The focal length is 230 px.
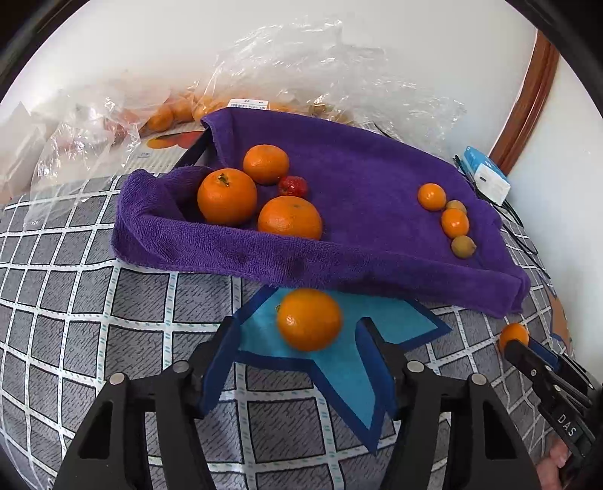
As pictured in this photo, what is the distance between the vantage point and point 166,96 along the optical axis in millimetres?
208

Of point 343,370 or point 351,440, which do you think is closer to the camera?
point 351,440

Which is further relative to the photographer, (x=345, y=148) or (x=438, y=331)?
(x=345, y=148)

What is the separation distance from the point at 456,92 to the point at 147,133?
586 millimetres

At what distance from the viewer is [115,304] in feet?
0.353

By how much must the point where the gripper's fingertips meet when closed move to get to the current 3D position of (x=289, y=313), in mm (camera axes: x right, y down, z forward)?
(-4, -9, -20)

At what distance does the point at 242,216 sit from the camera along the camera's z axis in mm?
146

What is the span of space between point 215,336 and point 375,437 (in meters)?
0.102

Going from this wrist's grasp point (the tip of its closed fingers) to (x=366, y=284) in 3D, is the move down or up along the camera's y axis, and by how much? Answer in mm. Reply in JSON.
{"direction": "up", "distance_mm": 21}

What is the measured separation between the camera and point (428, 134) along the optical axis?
326mm

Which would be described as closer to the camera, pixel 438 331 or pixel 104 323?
pixel 104 323

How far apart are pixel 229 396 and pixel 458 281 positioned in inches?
6.55

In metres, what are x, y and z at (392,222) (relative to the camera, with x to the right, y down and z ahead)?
(0.087, -0.036, 0.198)

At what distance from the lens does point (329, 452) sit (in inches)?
3.47

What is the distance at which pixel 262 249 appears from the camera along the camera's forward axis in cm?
11.9

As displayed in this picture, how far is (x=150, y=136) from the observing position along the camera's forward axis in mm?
233

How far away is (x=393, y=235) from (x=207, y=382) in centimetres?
17.8

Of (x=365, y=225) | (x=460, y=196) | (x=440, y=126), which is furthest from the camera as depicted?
(x=440, y=126)

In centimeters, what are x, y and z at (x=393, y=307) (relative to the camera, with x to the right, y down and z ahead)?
(6.7, 3.3, 15.1)

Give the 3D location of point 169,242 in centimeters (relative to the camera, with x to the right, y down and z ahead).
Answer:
(-7.2, -1.0, 11.4)

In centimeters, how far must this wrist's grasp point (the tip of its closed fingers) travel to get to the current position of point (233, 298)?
4.0

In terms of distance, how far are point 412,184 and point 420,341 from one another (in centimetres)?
20.1

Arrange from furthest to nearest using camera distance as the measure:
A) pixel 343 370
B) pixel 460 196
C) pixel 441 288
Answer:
pixel 460 196 > pixel 441 288 > pixel 343 370

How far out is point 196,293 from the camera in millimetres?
129

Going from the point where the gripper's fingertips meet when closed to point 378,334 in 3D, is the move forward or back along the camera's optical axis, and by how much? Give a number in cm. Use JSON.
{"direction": "back", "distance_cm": 3.8}

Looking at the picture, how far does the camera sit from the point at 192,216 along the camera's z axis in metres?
0.146

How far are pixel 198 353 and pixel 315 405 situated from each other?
0.068 metres
